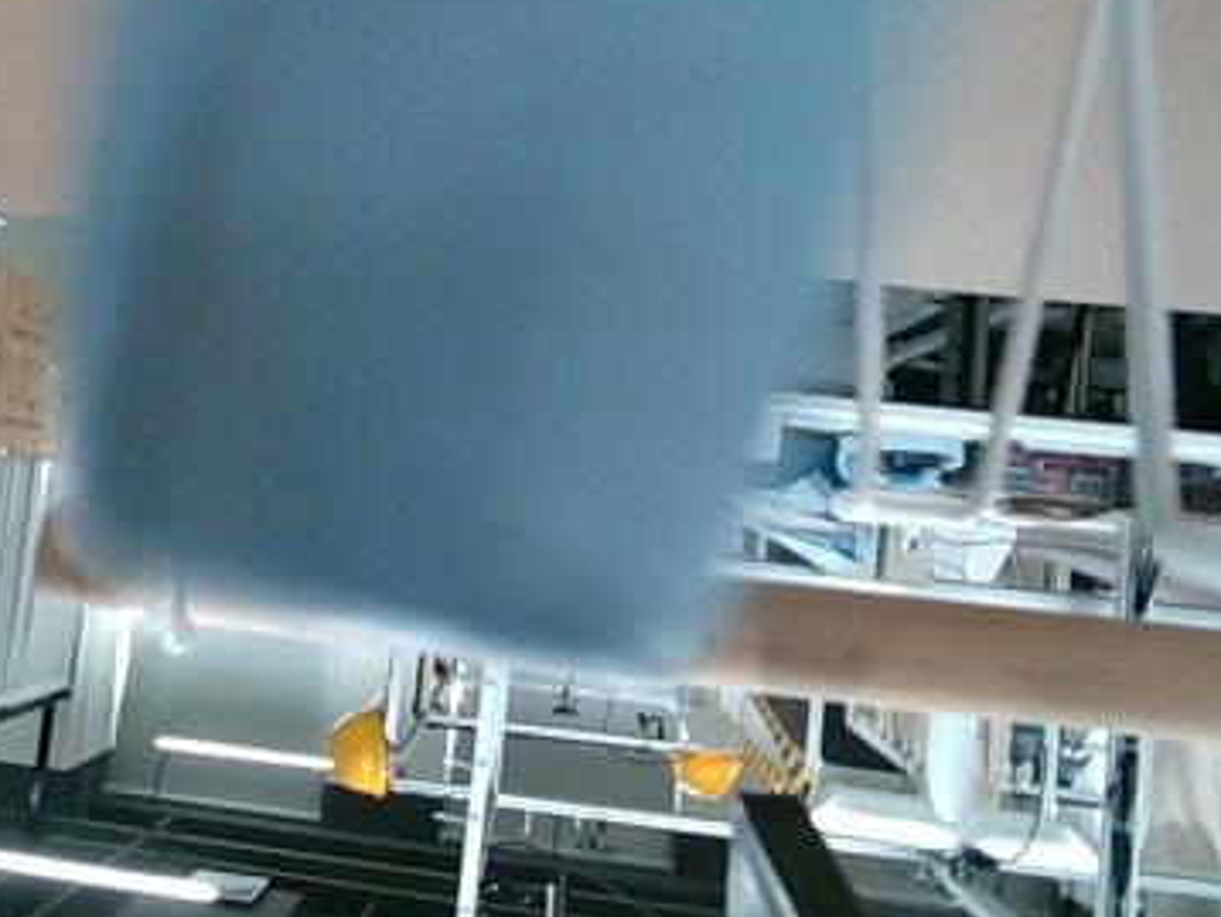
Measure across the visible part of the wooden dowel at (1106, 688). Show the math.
Physical size ≈ 1.2 cm
Endpoints: (1102, 726), (1114, 621)
Size in pixels = √((1114 − 1102)² + (726 − 621)²) = 106 px
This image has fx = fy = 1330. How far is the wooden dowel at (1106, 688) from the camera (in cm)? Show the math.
Distance = focal length × physical size / size in pixels = 1330 × 1.2 / 106 = 15.1 cm
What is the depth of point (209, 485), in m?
0.131
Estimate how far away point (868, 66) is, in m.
0.136
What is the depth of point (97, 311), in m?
0.128
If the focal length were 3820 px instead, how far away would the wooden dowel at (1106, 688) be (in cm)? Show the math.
Distance = focal length × physical size / size in pixels = 3820 × 1.2 / 106 = 43.2 cm
